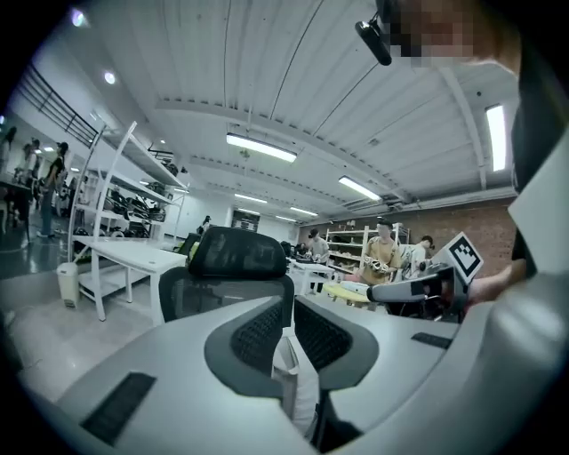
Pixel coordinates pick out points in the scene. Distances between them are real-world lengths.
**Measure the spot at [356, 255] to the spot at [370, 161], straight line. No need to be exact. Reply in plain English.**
10 feet or so.

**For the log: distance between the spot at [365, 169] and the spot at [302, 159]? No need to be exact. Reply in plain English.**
Best guess: 4 feet.

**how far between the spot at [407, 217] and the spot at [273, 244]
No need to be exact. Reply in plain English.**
Approximately 13 feet.

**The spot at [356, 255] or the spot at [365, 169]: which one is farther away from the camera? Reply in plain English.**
The spot at [356, 255] is further away.

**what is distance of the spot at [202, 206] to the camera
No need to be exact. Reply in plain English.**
16 feet from the camera.

